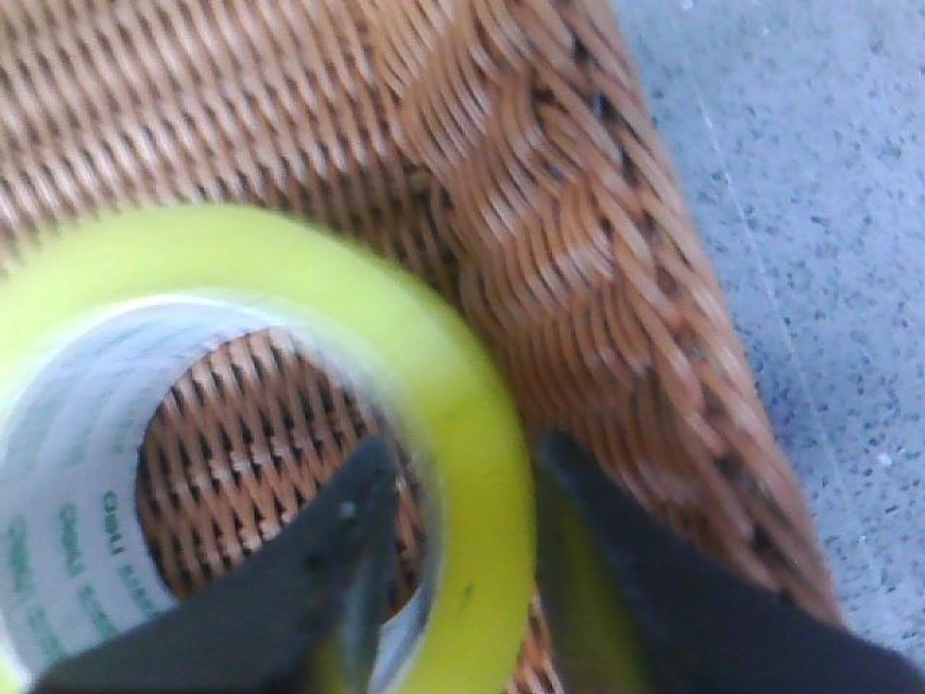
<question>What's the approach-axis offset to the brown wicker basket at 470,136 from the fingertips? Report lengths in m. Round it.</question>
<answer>Close to 0.06 m.</answer>
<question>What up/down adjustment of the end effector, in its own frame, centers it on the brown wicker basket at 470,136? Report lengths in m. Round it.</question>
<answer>The gripper should go 0.05 m up.</answer>
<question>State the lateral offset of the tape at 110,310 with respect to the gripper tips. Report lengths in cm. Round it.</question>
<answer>6 cm left, roughly.</answer>
